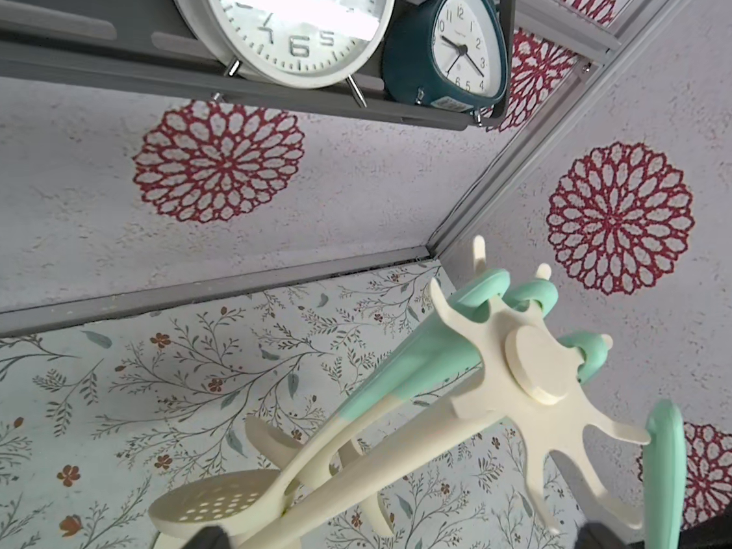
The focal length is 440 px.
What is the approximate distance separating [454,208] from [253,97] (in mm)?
578

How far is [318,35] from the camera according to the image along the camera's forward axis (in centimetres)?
23.2

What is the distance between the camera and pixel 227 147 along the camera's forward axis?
17.39 inches

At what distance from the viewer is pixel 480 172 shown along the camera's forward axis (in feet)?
2.377

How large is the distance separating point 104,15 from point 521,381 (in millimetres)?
227

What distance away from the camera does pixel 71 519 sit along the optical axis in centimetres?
39.2

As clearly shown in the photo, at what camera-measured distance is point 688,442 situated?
0.562 m

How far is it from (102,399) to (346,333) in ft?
0.939

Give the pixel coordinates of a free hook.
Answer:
(620, 435)

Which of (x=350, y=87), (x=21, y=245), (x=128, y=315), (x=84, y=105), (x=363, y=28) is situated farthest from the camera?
(x=128, y=315)

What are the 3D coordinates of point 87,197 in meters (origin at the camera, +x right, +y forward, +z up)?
(-0.243, 0.420, 0.062)

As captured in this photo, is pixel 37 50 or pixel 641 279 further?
pixel 641 279

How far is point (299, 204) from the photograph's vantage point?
563 millimetres

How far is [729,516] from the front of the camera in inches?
7.57

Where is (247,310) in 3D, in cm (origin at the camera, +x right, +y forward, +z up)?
(-14.8, 57.5, -4.5)

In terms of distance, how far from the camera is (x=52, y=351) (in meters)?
0.461

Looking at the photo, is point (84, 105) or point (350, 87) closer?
point (350, 87)

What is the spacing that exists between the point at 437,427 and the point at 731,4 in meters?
0.602
